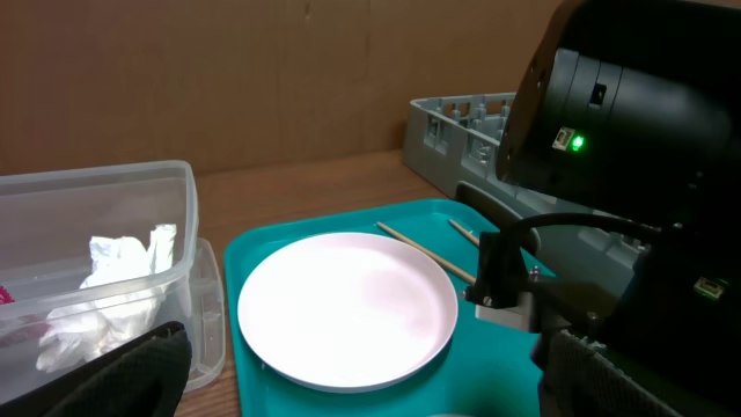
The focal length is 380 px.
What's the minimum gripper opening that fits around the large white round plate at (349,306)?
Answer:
From the image, the width of the large white round plate at (349,306) is estimated at 180 mm.
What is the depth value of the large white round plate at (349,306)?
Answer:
The picture puts the large white round plate at (349,306) at a depth of 338 mm.
